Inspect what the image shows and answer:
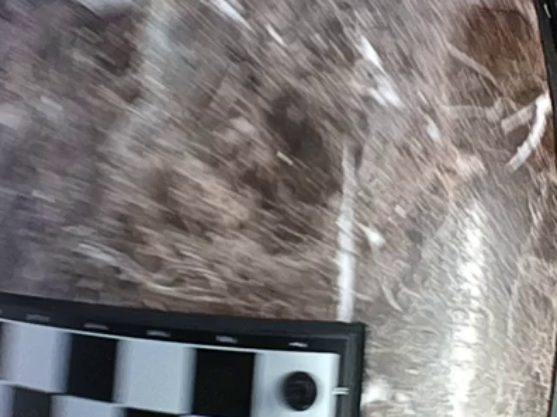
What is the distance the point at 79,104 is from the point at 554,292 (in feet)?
0.926

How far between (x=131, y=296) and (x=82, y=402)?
59mm

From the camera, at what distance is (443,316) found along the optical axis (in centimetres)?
21.9

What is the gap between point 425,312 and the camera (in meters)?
0.220

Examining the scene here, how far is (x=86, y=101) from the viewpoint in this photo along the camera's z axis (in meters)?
0.263

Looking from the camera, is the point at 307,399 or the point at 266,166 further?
the point at 266,166

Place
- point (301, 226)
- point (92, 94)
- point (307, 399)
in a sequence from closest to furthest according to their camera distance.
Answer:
point (307, 399) < point (301, 226) < point (92, 94)

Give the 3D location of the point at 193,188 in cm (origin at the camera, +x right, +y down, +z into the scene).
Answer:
(-4.3, -1.0, 24.4)

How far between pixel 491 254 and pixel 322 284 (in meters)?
0.087

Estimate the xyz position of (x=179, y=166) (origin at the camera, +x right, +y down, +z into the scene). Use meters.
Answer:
(-0.052, -0.022, 0.248)

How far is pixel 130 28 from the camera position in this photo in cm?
27.6

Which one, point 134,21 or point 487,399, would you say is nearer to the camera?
point 487,399

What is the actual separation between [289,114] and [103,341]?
0.487ft

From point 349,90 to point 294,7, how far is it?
6.5cm

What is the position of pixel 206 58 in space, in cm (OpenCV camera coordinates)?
(-4.1, -8.6, 26.6)

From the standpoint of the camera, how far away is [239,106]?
0.256m

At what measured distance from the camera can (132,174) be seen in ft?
0.816

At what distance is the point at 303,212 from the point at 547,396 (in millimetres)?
157

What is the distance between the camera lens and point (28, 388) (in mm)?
204

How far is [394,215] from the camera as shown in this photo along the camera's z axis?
234 millimetres

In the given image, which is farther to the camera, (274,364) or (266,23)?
(266,23)

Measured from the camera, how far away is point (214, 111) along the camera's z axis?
256 millimetres

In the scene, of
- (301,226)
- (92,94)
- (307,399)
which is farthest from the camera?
(92,94)
